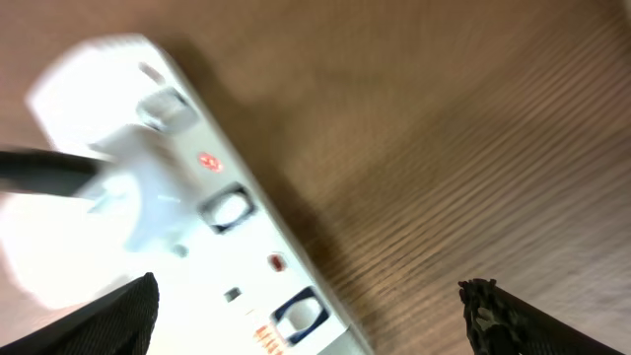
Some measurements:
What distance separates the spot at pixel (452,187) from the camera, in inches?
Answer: Somewhere near 5.8 in.
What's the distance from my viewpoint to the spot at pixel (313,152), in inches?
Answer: Around 6.3 in.
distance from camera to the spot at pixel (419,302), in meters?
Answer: 0.145 m from the camera.
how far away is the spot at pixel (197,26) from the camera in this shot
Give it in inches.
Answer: 6.9 in.
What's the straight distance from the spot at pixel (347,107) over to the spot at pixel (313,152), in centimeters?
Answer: Looks like 2.8 cm.
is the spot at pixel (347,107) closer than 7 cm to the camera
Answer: No
